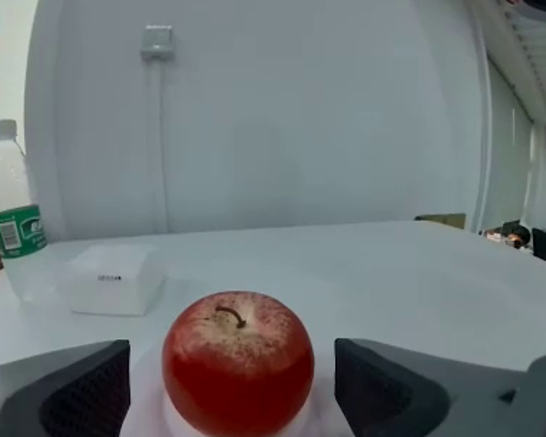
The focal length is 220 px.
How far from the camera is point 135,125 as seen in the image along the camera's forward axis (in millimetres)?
467

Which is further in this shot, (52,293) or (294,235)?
(294,235)

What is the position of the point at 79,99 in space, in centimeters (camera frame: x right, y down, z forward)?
(-47.6, -32.4, 38.8)

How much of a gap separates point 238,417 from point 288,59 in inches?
30.12

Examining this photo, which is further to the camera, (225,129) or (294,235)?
(225,129)

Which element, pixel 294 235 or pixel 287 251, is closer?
pixel 287 251

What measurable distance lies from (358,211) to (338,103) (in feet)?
1.242

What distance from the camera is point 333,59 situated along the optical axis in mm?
637

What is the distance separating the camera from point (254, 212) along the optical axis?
0.637 meters

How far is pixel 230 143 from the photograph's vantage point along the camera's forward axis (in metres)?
0.575

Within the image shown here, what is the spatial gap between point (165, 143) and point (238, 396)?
0.580 m

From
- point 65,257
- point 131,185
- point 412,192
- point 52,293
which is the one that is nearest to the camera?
point 52,293

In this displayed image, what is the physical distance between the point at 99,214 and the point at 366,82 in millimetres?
954

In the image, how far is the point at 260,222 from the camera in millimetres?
649

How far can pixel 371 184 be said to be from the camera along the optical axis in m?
0.794

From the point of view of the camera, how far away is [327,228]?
1.859 ft

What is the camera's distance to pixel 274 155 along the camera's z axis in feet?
2.059

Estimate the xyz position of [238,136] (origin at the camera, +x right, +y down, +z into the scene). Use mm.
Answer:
(-90, -228, 580)

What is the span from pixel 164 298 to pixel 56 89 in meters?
0.620

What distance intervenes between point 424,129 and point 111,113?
1.177 meters

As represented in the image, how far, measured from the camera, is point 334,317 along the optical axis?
0.215 metres

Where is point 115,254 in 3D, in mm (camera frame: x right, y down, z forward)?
(-177, 38, 202)

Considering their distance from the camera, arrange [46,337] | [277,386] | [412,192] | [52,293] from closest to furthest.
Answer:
[277,386] < [46,337] < [52,293] < [412,192]
